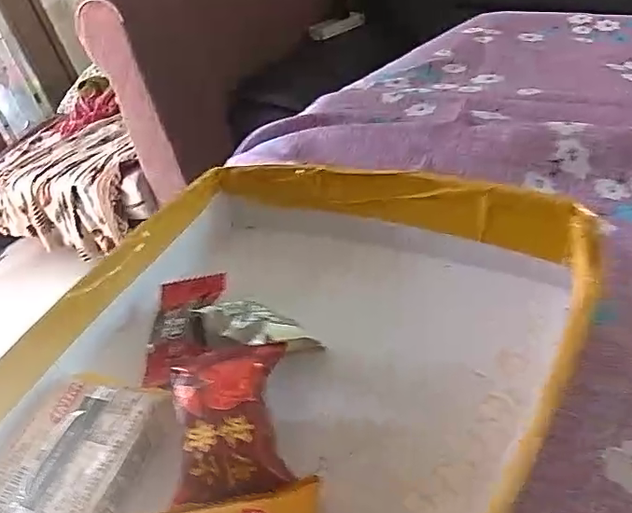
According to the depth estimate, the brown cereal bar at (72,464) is 20.5 cm from the camera.
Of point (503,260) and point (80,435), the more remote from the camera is point (503,260).
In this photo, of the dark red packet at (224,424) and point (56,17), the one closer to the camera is the dark red packet at (224,424).
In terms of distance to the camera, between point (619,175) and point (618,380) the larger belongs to point (619,175).
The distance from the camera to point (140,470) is 21.4 cm.
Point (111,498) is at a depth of 19.7 cm.
